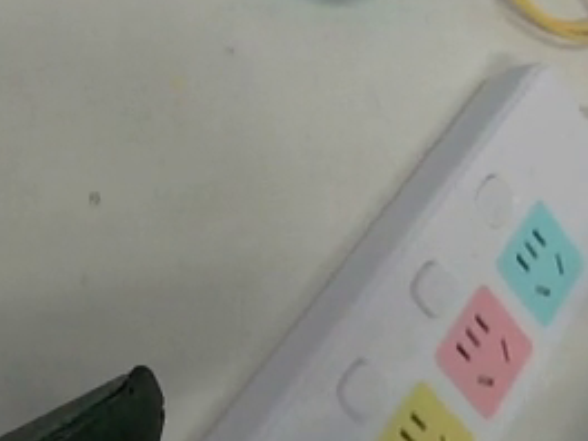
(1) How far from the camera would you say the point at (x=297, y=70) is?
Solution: Roughly 291 millimeters
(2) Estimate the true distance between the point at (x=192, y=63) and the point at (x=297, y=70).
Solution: Roughly 37 millimeters
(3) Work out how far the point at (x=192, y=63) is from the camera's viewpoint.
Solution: Roughly 272 millimeters
